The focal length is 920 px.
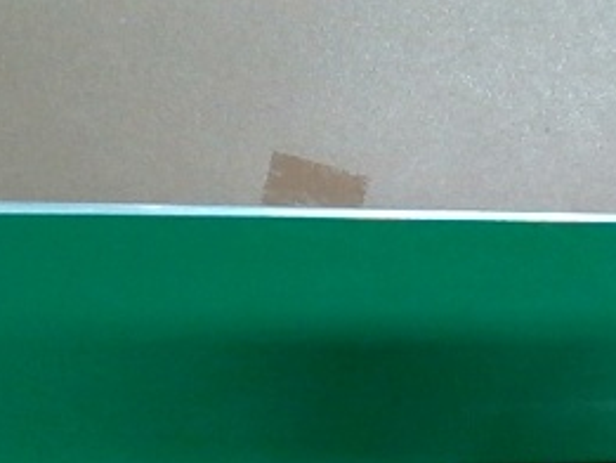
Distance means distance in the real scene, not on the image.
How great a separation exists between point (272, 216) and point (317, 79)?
0.081 m

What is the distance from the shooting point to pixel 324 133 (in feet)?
0.907

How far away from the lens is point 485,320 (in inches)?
7.80

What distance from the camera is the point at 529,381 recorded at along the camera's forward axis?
19.6 centimetres

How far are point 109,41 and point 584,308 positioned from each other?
6.55 inches

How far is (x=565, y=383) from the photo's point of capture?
0.638ft

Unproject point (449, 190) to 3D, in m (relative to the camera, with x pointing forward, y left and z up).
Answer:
(0.269, -0.042, 0.012)

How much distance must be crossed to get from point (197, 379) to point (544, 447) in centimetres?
8.0

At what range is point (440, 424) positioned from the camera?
0.201 metres

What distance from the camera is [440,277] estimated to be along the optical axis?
0.656 ft

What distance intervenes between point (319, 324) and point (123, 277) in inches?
1.77

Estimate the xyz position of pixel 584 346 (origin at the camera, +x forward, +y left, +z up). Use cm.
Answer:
(19.4, -6.1, -2.5)

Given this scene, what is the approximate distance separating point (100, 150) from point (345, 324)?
11.9 centimetres

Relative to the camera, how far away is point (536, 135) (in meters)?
0.263

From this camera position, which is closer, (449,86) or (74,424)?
(74,424)

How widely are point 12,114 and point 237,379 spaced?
130 mm

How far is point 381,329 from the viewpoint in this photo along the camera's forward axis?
20.3 centimetres

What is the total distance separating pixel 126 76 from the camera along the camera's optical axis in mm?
289

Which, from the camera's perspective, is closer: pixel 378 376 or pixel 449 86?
pixel 378 376

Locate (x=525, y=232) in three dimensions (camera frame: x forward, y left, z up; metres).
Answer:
(0.196, -0.047, 0.000)
